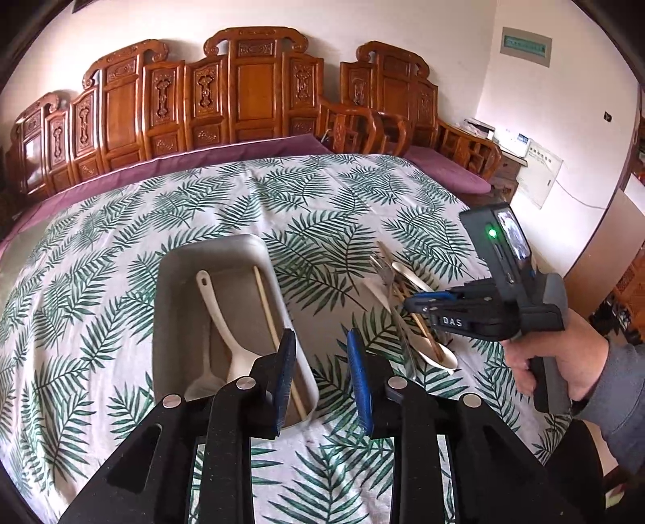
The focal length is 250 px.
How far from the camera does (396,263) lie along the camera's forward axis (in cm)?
32.2

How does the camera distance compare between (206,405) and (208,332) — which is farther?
(208,332)

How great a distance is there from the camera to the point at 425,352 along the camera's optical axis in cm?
23.7

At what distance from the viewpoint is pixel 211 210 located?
1.278ft

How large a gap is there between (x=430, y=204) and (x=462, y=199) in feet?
2.176

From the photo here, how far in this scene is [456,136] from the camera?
3.841 ft

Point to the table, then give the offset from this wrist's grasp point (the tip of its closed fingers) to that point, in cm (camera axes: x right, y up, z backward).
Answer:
(120, 250), offset (-32.6, 7.3, -17.2)

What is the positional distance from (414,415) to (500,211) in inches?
6.92

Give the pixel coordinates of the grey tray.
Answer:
(177,290)

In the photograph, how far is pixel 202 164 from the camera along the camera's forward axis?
2.642 ft

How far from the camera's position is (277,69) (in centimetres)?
89.0

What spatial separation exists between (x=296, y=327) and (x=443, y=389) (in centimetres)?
16.9

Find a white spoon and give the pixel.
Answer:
[220,318]

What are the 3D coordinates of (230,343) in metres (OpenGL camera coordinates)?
(-0.086, -0.065, -0.215)

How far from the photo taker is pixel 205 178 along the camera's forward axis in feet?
1.582

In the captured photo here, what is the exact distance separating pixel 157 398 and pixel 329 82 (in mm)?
1454

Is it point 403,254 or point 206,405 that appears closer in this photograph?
point 206,405

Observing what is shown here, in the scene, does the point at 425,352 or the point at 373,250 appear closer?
the point at 425,352

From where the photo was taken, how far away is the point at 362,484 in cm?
14.8

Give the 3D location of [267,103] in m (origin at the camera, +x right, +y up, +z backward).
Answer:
(-0.267, 0.829, -0.978)
